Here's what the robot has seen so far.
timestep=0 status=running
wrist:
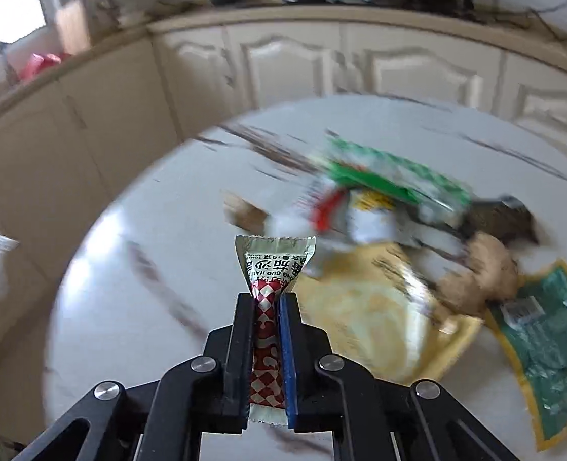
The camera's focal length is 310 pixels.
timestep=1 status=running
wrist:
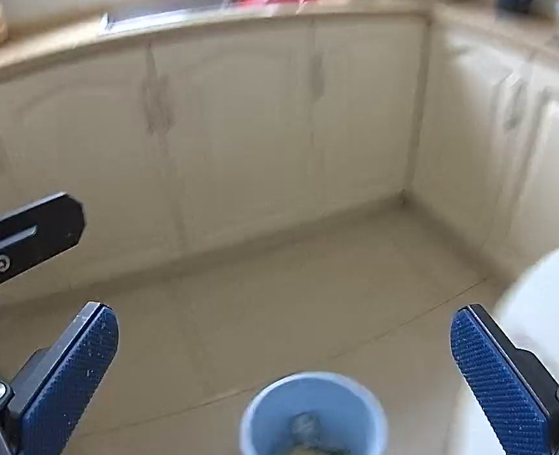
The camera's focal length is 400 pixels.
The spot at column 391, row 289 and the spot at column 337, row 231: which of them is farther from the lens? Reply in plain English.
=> Comparing the spot at column 391, row 289 with the spot at column 337, row 231, the object at greater depth is the spot at column 337, row 231.
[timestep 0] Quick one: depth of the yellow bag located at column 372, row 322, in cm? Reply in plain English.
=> From where the picture was taken, the yellow bag located at column 372, row 322 is about 16.0cm away.
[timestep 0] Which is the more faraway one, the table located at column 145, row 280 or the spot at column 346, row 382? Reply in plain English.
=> When the table located at column 145, row 280 and the spot at column 346, row 382 are compared by camera distance, the farther is the table located at column 145, row 280.
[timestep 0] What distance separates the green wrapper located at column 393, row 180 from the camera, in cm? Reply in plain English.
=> The depth of the green wrapper located at column 393, row 180 is 23.2cm.
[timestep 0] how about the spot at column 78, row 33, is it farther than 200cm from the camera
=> No.
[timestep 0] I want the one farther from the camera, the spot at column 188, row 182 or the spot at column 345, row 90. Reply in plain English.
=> Between the spot at column 188, row 182 and the spot at column 345, row 90, the object deeper in the scene is the spot at column 345, row 90.
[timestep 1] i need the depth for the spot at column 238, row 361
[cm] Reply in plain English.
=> Seen from the camera, the spot at column 238, row 361 lies at a depth of 108.4cm.
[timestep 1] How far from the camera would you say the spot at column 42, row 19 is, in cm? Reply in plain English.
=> The camera sees the spot at column 42, row 19 at a depth of 112.6cm.
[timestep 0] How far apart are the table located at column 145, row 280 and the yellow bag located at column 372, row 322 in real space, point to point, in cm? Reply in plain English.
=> The direct distance between the table located at column 145, row 280 and the yellow bag located at column 372, row 322 works out to 15.8cm.
